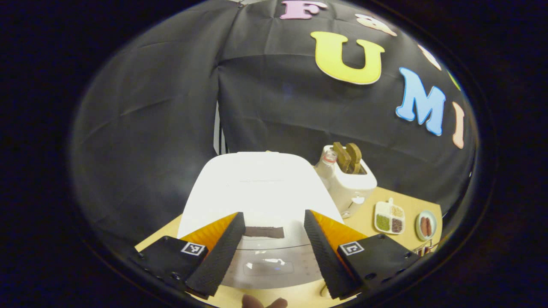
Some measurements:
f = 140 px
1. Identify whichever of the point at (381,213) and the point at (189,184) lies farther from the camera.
point at (189,184)
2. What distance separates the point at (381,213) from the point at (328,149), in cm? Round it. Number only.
35
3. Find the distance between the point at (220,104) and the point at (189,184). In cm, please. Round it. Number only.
60
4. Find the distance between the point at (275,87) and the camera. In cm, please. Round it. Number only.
59
